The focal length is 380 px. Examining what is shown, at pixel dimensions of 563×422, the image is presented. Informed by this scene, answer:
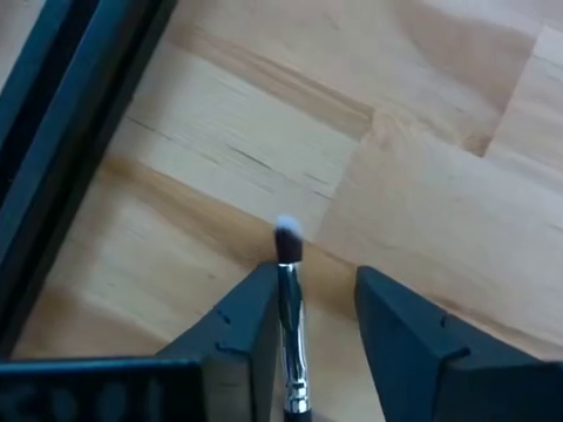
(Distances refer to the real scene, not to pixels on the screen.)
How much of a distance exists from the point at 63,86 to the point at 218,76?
1.55 inches

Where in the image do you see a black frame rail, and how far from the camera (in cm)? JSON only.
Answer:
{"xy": [39, 201], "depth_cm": 9.8}

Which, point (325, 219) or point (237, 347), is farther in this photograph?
point (325, 219)

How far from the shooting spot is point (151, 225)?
0.108 meters

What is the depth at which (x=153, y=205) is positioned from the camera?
10.8 centimetres

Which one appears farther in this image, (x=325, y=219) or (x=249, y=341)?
(x=325, y=219)

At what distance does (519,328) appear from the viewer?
0.102 meters

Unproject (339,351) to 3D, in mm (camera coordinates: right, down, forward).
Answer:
(16, 39, 104)

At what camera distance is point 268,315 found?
0.080 metres

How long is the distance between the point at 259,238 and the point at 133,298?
4.0cm

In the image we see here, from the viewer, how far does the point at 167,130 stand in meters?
0.108

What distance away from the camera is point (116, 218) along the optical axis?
10.8cm

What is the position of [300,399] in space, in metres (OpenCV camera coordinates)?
(0.005, 0.051, 0.102)

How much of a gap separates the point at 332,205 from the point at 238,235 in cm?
2.7

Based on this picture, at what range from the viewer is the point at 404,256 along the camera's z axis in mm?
104

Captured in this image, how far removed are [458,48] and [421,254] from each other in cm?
5.8

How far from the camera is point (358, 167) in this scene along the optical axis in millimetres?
105

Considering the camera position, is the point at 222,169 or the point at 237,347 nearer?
the point at 237,347
